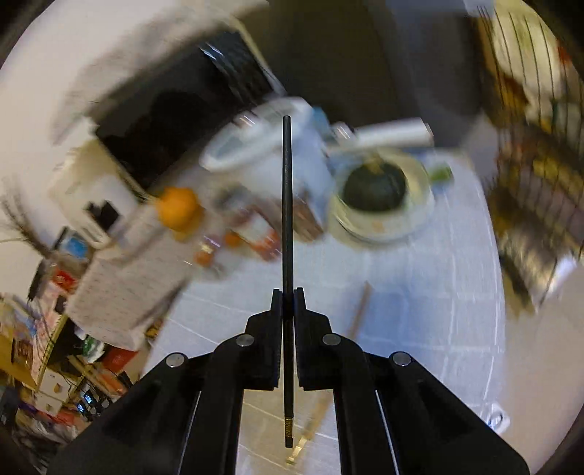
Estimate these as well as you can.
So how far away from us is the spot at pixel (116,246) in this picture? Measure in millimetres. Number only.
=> 527
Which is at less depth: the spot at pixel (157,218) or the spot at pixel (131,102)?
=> spot at pixel (131,102)
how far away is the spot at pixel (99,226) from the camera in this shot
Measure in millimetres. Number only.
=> 438
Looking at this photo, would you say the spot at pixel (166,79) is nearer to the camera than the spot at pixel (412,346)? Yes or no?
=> no
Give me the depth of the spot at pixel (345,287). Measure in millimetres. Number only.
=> 322
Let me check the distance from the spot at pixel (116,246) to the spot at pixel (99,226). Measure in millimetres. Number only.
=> 104
